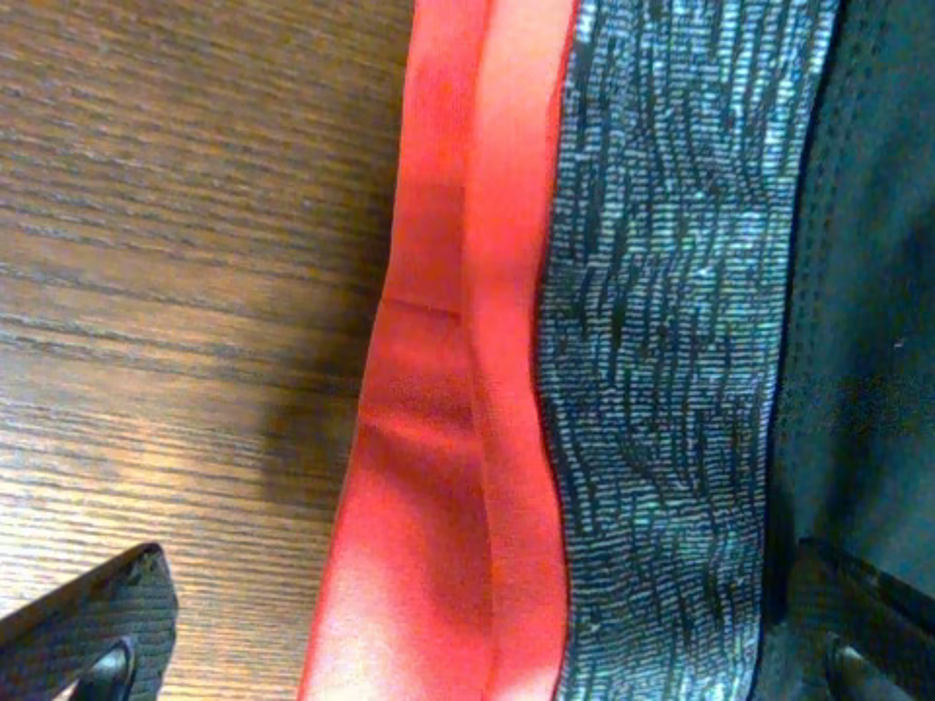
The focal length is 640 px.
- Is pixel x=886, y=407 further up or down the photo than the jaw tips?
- In the photo, pixel x=886, y=407 appears further up.
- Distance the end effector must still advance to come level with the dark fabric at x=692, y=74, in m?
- Projected onto the approach axis, the distance from the fingertips to the dark fabric at x=692, y=74 comes to 0.048 meters.
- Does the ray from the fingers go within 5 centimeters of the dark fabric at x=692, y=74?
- no
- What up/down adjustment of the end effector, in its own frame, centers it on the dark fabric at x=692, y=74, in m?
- The gripper's vertical error to the dark fabric at x=692, y=74, expressed in its own frame, is 0.067 meters up.
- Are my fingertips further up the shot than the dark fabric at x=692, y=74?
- No.
